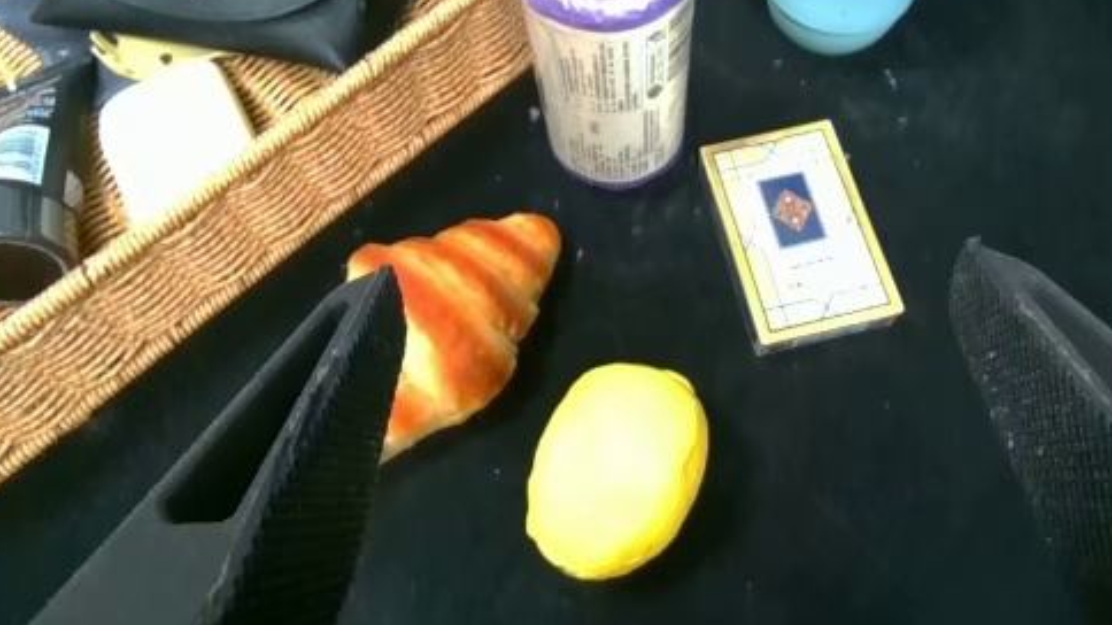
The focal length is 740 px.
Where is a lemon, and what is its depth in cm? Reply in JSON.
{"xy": [623, 444], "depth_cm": 25.3}
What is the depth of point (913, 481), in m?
0.29
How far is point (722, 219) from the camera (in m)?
0.33
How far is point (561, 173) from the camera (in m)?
0.36
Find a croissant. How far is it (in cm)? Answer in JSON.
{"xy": [472, 272], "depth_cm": 29.6}
